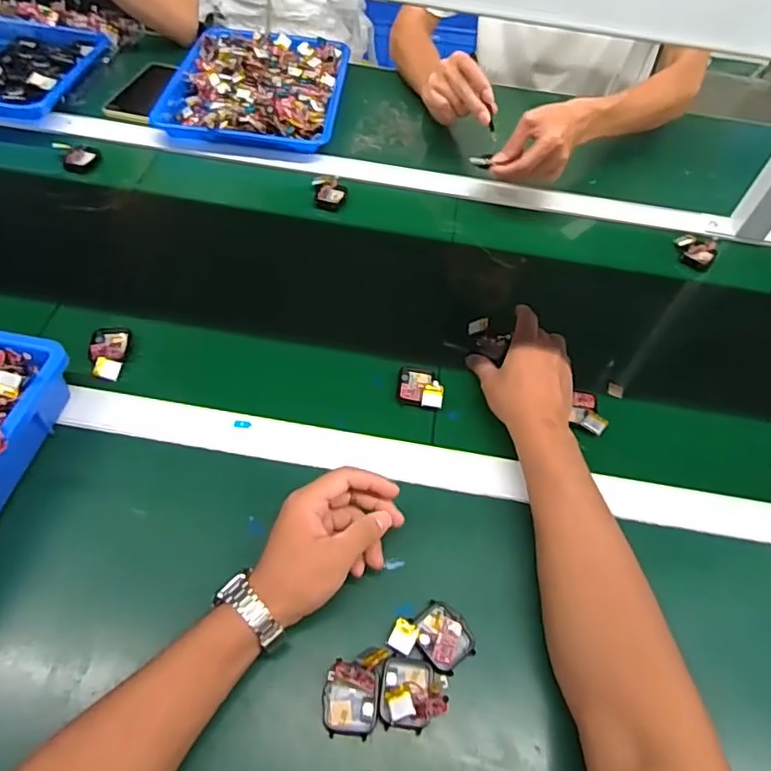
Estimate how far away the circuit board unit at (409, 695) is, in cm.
40.6
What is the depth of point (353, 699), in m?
0.395
